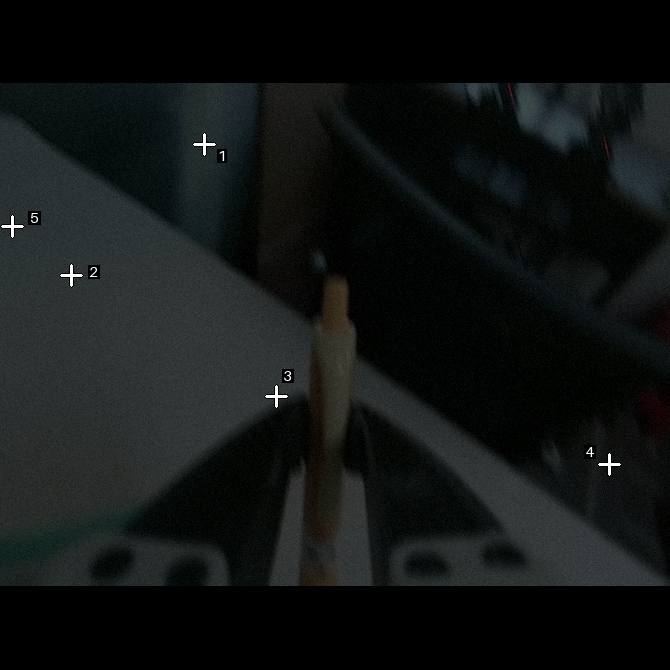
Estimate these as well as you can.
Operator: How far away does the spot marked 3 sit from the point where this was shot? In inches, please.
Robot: 19.9 inches
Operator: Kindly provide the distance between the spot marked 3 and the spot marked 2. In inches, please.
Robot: 10.4 inches
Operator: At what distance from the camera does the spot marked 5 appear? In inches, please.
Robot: 21.1 inches
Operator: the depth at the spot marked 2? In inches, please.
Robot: 20.5 inches
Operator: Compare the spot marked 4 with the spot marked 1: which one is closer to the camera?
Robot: the spot marked 1
